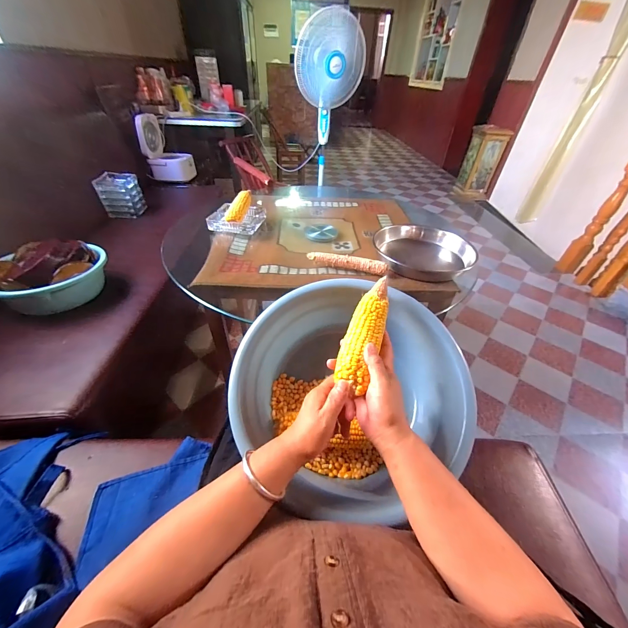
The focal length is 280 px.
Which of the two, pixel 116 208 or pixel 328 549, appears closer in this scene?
pixel 328 549

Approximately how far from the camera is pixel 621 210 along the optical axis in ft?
5.533

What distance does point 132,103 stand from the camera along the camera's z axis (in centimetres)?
170.7

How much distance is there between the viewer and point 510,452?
0.589m

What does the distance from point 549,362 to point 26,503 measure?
75.18 inches

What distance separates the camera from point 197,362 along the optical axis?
1273 mm

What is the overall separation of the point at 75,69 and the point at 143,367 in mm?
1550

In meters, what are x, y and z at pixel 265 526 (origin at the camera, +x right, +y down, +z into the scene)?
(-0.055, 0.240, 0.316)

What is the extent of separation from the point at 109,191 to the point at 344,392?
1567 millimetres

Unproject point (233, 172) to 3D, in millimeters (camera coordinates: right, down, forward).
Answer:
(-638, -1126, 2222)

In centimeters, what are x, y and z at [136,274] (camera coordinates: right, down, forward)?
(-65.6, -14.7, 103.2)

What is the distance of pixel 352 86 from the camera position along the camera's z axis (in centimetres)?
187.1

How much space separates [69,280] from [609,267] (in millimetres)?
2739

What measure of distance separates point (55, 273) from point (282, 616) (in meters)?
1.023

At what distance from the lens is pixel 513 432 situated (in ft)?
3.484

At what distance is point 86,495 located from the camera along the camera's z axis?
52.7 cm

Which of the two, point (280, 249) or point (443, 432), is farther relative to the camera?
point (280, 249)

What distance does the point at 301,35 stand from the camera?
1684mm

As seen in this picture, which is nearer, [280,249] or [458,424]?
[458,424]

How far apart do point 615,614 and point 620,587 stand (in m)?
0.534

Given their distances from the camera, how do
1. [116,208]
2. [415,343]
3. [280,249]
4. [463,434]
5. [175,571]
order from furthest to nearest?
[116,208], [280,249], [415,343], [463,434], [175,571]

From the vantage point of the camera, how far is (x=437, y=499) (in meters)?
0.306

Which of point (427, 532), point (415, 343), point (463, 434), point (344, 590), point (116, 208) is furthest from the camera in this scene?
point (116, 208)
